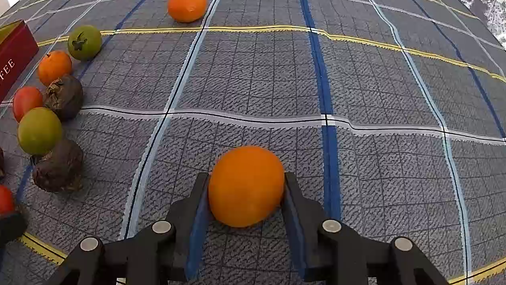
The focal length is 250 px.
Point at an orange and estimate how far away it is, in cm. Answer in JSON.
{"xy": [246, 186], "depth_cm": 9.9}
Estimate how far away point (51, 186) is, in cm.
10.5
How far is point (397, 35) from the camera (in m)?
0.229
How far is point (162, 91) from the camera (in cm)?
17.6
